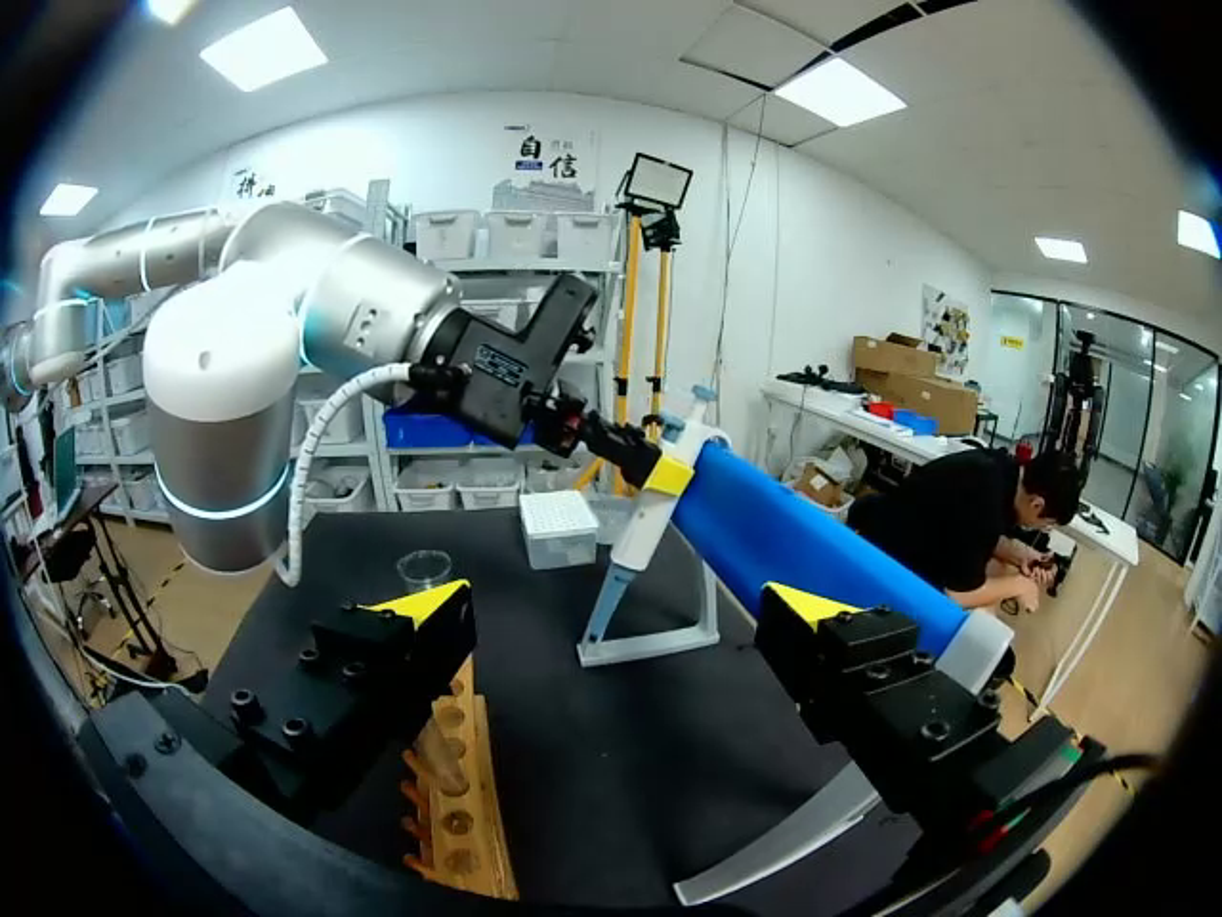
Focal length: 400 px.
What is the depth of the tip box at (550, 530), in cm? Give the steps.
Real size ~ 10.9 cm
Edge pixels: (523, 533), (599, 526)
Apparent size = sqrt((599 - 523)**2 + (533 - 526)**2) = 76 px
Distance = focal length * real size / apparent size = 400 * 10.9 / 76 = 57.4 cm
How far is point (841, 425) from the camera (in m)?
1.769
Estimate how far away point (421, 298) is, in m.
0.203
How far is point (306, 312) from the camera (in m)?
0.178
